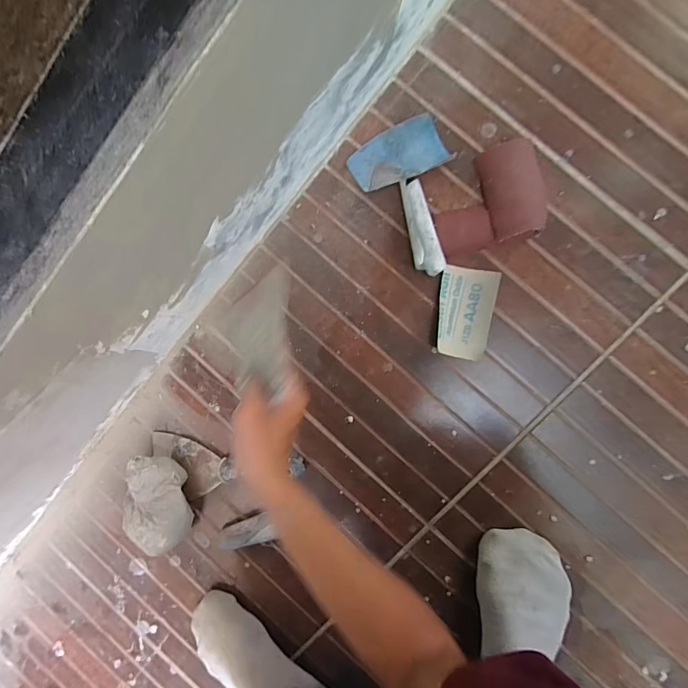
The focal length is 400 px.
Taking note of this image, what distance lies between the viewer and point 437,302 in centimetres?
46.9

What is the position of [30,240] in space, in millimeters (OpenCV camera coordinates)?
(-191, -62, 235)

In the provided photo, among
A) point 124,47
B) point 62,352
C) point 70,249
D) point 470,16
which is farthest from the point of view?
point 470,16

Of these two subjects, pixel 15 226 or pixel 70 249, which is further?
pixel 70 249

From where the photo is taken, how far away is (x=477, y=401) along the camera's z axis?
47.3cm

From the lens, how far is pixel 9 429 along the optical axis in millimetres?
335

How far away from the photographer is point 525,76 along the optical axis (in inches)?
18.42

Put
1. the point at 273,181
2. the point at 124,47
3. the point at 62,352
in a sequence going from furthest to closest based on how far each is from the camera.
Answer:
the point at 273,181
the point at 62,352
the point at 124,47

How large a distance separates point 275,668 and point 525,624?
29.9cm

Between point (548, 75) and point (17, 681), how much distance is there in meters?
1.058

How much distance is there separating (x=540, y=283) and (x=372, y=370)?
0.689 feet

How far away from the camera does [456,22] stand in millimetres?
475

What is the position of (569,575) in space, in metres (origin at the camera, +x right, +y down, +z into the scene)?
(0.257, 0.268, 0.457)

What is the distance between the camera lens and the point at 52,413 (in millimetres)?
373

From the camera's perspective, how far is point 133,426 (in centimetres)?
50.7

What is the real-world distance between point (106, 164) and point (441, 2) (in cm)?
41.0

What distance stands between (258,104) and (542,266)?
1.103 ft

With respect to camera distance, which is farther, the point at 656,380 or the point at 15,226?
the point at 656,380

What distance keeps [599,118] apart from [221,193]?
0.409m

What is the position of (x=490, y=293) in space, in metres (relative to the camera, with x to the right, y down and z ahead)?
(0.157, -0.053, 0.453)

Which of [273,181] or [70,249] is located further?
[273,181]

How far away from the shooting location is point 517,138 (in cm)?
46.8

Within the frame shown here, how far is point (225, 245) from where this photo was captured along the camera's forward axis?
17.04 inches
